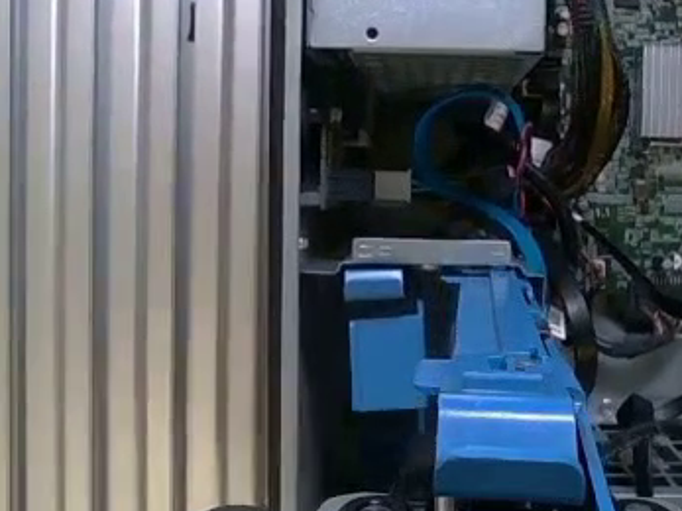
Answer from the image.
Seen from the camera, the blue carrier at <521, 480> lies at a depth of 10.4 cm.
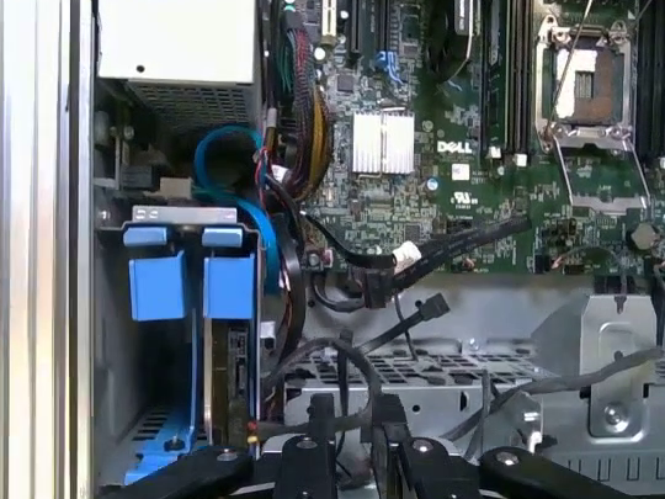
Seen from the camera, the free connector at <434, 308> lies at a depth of 32.9 cm.
